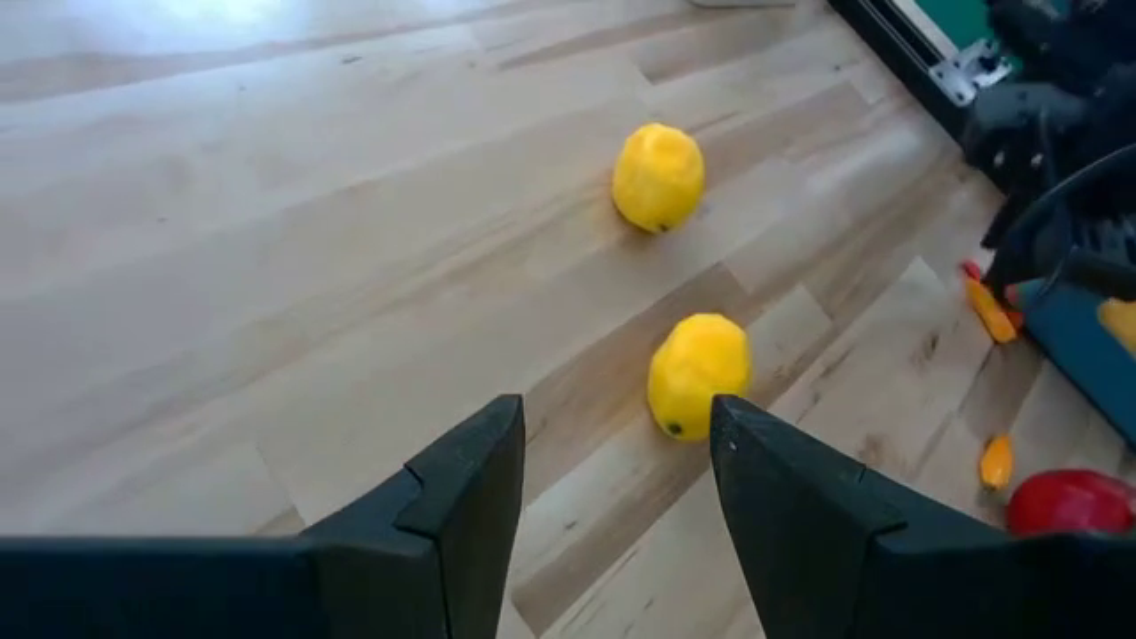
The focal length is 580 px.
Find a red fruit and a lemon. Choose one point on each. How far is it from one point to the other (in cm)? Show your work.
Red fruit: pixel (1067, 499), depth ≈ 33.0 cm
Lemon: pixel (700, 362), depth ≈ 26.8 cm
Gap in the image plane ≈ 24.3 cm
Depth gap = 33.0 − 26.8 = 6.2 cm
Distance = √(gap in the image plane² + depth gap²) = √(24.3² + 6.2²) = 25.1 cm
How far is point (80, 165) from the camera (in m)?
0.24
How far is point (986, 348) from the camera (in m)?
0.44
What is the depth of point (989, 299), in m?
0.46
